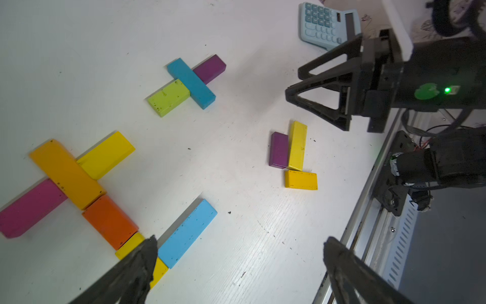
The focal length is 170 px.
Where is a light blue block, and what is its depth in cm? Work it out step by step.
Position in the image: (187, 231)
Edges: (179, 226), (194, 240)
Apparent size = sqrt((194 - 179)**2 + (240 - 226)**2) = 21 px
Real size ~ 2.7 cm
Distance = focal length * real size / apparent size = 170 * 2.7 / 21 = 21.9 cm
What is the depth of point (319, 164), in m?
0.341
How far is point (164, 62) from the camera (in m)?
0.302
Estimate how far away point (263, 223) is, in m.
0.280
